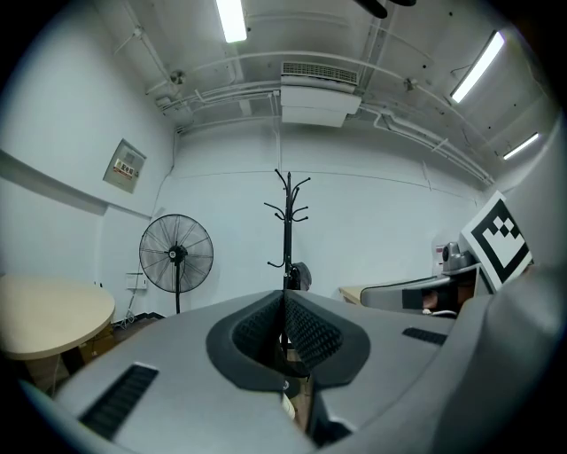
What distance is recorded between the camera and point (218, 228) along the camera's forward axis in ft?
5.171

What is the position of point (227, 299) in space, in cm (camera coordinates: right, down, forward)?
(-65.7, 89.5, 139.0)

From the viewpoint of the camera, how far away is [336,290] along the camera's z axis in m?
1.410

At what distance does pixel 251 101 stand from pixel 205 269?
2473 millimetres

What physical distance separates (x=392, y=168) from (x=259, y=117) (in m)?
2.332

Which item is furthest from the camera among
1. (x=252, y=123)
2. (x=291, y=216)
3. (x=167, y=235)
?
(x=252, y=123)

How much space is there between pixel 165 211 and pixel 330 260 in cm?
239.4

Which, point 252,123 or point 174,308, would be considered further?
point 252,123

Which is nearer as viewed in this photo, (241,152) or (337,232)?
(337,232)

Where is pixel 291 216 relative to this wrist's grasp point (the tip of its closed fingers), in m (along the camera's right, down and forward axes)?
(0.057, -0.101, 0.893)

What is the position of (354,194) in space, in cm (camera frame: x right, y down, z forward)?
(96.7, -38.6, 167.4)

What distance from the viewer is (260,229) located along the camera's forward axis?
157.4cm

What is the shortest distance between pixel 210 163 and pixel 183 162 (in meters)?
0.550

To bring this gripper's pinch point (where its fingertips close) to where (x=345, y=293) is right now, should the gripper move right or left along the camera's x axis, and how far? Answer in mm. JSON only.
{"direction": "right", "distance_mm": 638}

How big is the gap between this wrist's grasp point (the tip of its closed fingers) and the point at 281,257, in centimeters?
143.2

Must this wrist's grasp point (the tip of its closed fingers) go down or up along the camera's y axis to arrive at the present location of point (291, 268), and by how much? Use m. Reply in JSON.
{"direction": "down", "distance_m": 0.266}

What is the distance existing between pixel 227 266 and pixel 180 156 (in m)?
2.035

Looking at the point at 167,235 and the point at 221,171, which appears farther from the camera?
the point at 221,171

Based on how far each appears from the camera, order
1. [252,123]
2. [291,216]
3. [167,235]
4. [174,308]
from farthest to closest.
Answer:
1. [252,123]
2. [174,308]
3. [167,235]
4. [291,216]

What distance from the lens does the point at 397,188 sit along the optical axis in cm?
170.8

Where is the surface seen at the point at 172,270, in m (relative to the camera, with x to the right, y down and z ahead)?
(-1.163, 0.502, 1.132)

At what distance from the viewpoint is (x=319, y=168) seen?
5.775 ft

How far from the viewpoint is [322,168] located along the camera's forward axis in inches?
69.29

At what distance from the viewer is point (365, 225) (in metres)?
1.580

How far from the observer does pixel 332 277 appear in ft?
4.737

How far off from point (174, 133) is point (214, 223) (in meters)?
1.887

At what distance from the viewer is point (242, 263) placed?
148.5 centimetres
